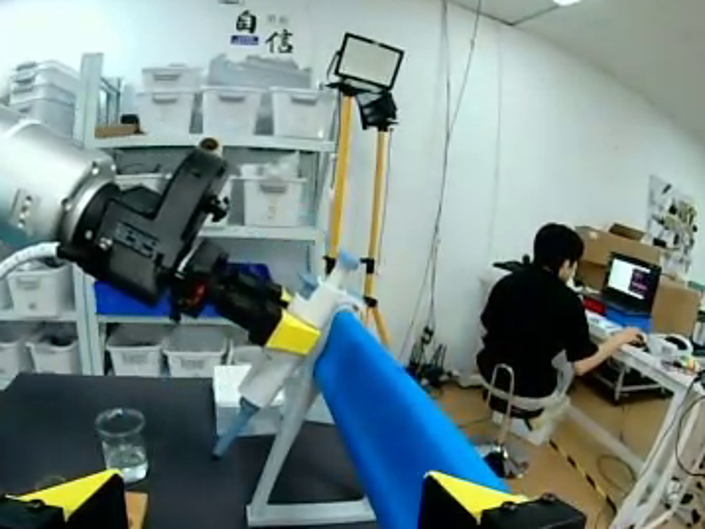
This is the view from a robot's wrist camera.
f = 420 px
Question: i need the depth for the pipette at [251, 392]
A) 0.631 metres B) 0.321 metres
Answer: B

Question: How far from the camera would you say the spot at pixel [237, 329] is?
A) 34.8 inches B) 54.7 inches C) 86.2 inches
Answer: C

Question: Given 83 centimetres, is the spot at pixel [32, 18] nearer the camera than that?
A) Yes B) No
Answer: B

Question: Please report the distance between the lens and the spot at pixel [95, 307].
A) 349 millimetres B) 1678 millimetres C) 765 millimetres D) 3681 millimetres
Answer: B

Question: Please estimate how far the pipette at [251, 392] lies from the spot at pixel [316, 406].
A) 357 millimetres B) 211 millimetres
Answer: A

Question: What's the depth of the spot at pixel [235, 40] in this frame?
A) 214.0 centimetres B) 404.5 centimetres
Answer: A

